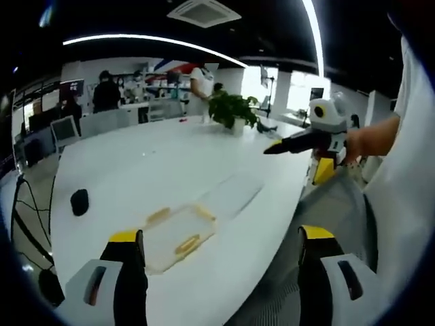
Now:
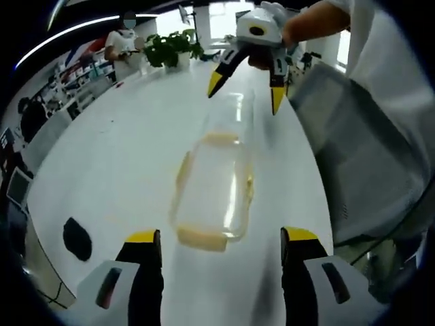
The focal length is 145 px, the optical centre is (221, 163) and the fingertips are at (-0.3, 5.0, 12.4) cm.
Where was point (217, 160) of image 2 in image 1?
[186, 225]
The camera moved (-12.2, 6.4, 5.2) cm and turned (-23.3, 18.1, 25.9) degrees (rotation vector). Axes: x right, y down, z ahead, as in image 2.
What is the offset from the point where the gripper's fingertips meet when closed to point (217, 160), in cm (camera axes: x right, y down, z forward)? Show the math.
Match in image 1: (186, 225)
Lens distortion: small
Corrected for the turn = (186, 225) rotated by (23.3, -18.1, -25.9) degrees = (159, 186)
Parallax in x = 159 − 217 = -58 px
Pixels from centre = 159 − 221 = -62 px
Depth = (focal length × move right − pixels from centre × move ahead) ÷ parallax = (145 × (-12.2) − (-62) × 5.2) ÷ (-58) = (-1769 − (-322.4)) ÷ (-58) = -1446.6 ÷ (-58) = 24.9 cm
Right of the camera = (x − centre x) × depth ÷ focal length = (217 − 221) × 24.9 ÷ 145 = -0.7 cm
Down from the camera = (y − centre y) × depth ÷ focal length = (160 − 163) × 24.9 ÷ 145 = -0.5 cm
From the fingertips = (right, down, depth) − fingertips = (-0.7, -0.5, 24.9) − (-0.3, 5.0, 12.4) = (-0.4, -5.5, 12.5) cm
Between the fingers? no
